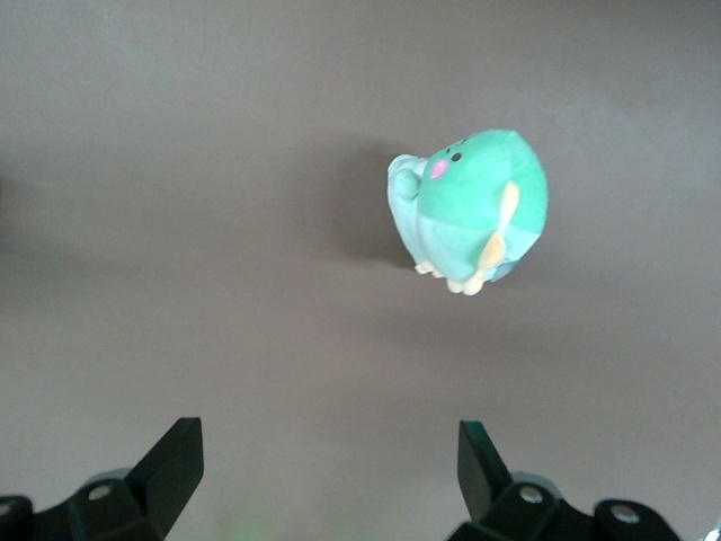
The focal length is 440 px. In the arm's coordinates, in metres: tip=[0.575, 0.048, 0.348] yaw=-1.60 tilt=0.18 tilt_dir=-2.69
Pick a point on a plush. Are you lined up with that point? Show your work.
Plush: at (469, 205)
Where the gripper would land: (324, 241)
Offset right in the picture ~ 0.108 m
Offset up in the picture ~ 0.060 m
Picture right, in the arm's axes = (cos(yaw), sin(yaw)) = (cos(-1.60), sin(-1.60)) = (-0.029, -1.000)
Picture up, in the arm's axes = (-sin(yaw), cos(yaw)) = (1.000, -0.029)
Move = offset right * picture right + offset up * picture up = 0.108 * (-0.029, -1.000) + 0.060 * (1.000, -0.029) = (0.057, -0.110) m
Target = tip + move = (0.575, 0.048) + (0.057, -0.110) = (0.632, -0.062) m
Length of the move = sqrt(0.057**2 + (-0.110)**2) = 0.124 m
Lined up (within 0.02 m)? 0.124 >= 0.02, so no
